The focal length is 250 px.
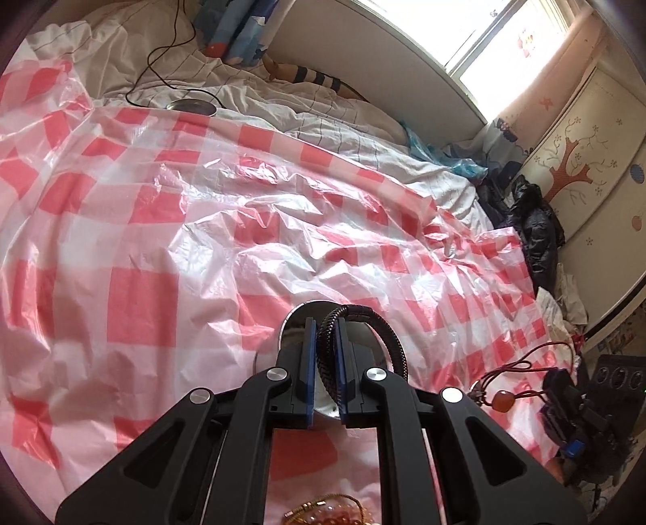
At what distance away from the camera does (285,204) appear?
0.312 metres

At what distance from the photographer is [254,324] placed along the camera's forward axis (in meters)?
0.205

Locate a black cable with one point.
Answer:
[161,51]

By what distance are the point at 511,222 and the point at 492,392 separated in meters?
0.723

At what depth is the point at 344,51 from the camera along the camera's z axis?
0.670m

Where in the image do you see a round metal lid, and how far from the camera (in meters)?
[190, 105], 0.351 meters

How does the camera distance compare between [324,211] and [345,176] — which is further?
[345,176]

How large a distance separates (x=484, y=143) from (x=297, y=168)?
3.917 ft

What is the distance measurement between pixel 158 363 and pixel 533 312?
33.25 inches

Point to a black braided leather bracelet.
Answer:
(386, 335)

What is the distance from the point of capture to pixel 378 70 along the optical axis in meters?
0.750

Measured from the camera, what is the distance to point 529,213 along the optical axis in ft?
2.470

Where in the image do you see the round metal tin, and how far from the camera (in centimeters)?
[292, 323], 16.0 centimeters

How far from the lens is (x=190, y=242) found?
7.59 inches

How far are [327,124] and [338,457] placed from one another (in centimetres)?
66.1

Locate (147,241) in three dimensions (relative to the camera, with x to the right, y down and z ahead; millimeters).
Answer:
(-140, -18, 166)

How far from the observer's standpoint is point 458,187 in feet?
2.623

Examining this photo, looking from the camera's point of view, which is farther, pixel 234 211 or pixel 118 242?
pixel 234 211

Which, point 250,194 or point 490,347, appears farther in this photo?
point 490,347

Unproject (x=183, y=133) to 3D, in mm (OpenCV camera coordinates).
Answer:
(-208, -196, 297)

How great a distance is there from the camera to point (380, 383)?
0.240 feet
